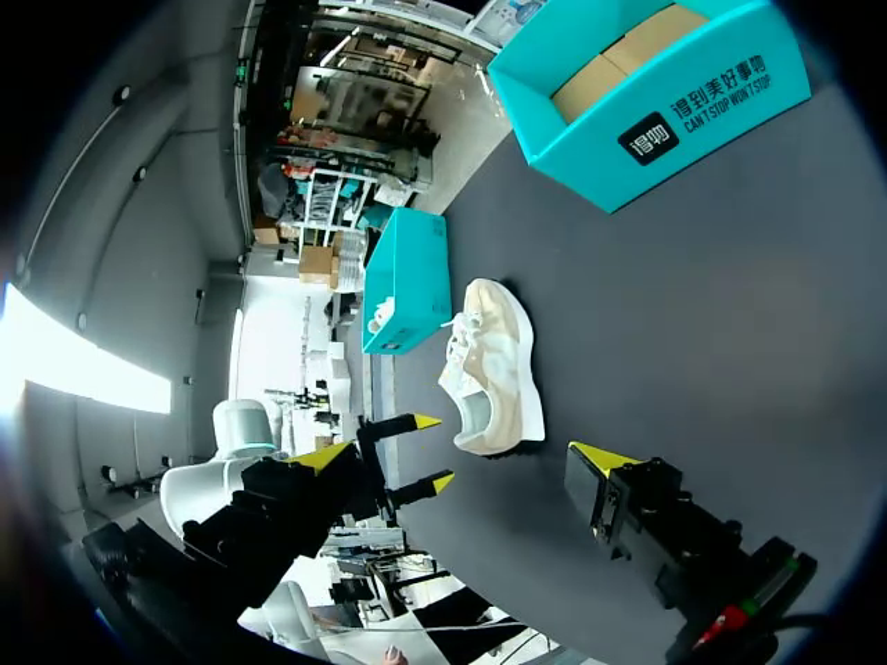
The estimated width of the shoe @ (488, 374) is 0.13 m.
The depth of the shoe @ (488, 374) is 0.39 m.
